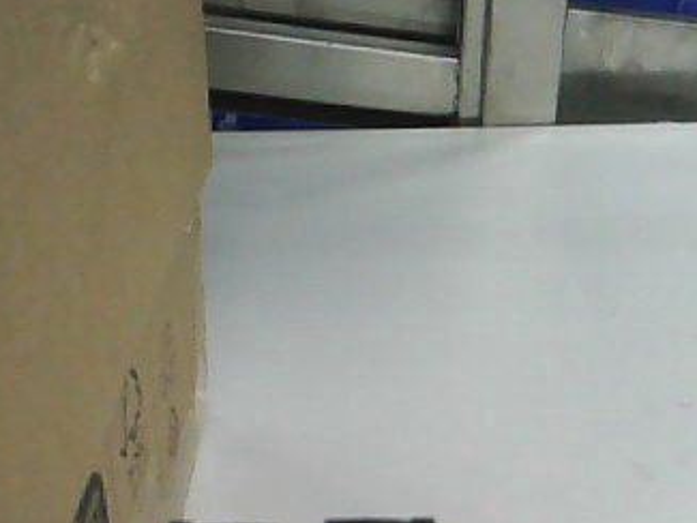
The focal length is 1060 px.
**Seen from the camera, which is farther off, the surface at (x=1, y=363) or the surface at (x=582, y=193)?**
surface at (x=582, y=193)

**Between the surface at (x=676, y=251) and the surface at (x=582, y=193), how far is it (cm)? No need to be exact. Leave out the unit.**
8

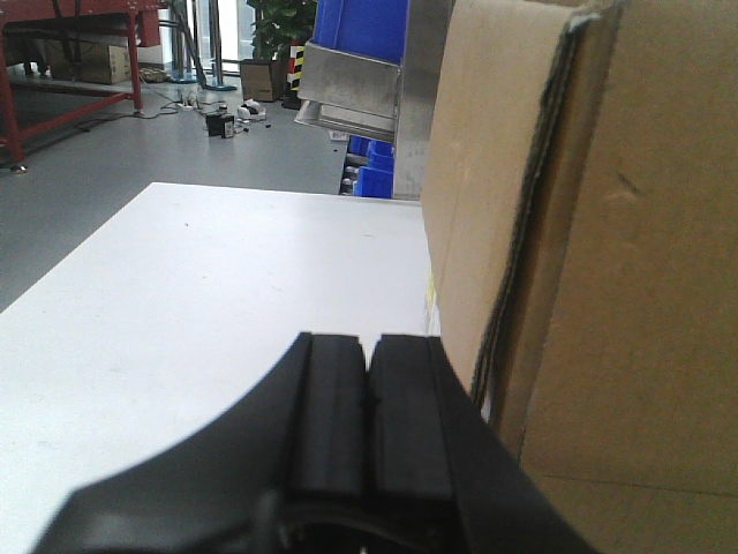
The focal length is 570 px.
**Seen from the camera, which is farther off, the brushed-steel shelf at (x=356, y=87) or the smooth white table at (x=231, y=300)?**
brushed-steel shelf

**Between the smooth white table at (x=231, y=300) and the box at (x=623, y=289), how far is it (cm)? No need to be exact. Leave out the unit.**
39

